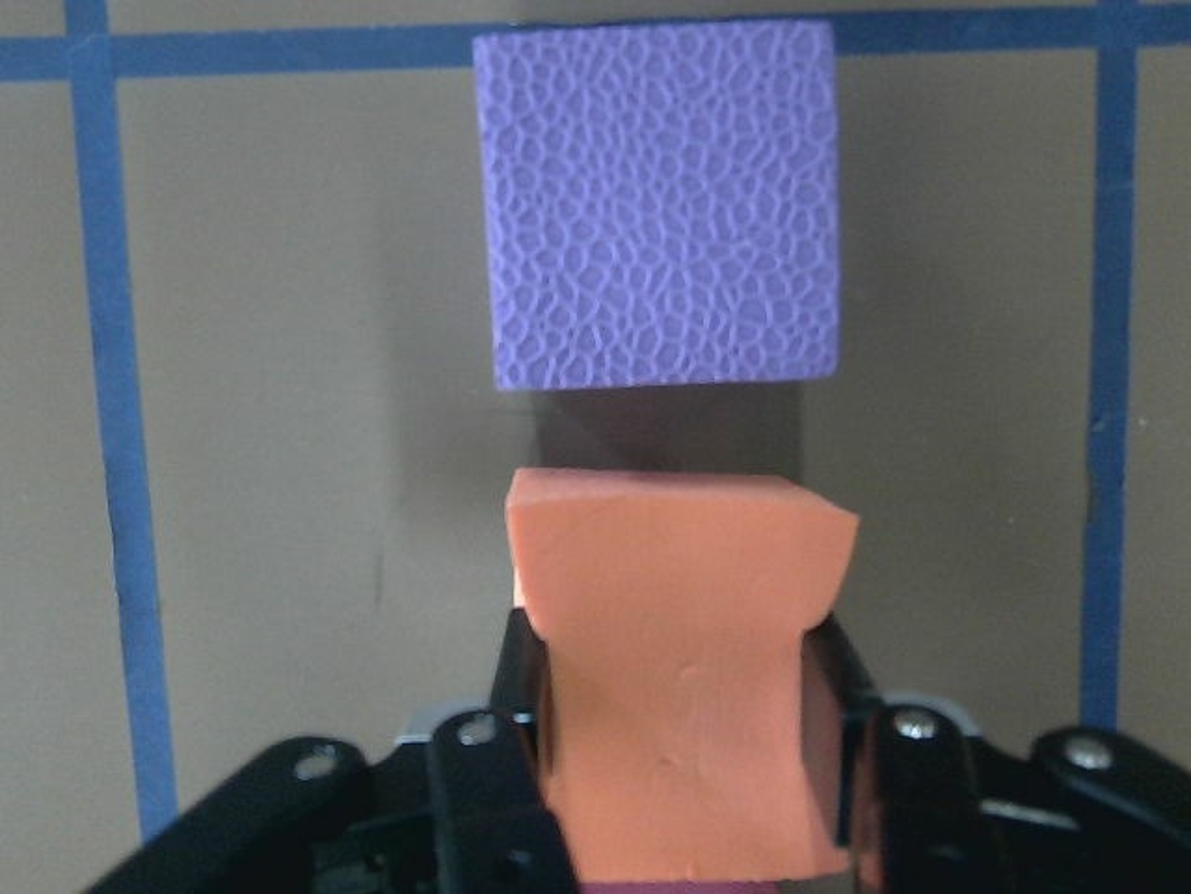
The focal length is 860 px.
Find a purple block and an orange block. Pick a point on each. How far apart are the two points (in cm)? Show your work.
Purple block: pixel (659, 157), depth ≈ 14.5 cm
Orange block: pixel (672, 587), depth ≈ 14.3 cm
Gap in the image plane ≈ 7.2 cm
Depth gap = 14.5 - 14.3 = 0.2 cm
Total distance = √(gap in the image plane² + depth gap²) = √(7.2² + 0.2²) = 7.2 cm
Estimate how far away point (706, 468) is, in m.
0.205
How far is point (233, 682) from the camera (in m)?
0.205
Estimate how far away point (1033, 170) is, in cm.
20.2
